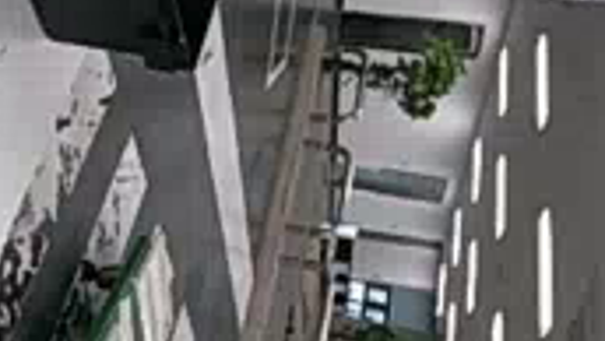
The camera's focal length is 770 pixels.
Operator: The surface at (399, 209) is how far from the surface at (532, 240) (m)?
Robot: Roughly 3.70 m.
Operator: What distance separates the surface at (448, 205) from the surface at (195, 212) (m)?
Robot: Roughly 7.86 m.
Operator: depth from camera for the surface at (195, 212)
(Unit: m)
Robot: Roughly 4.65 m.
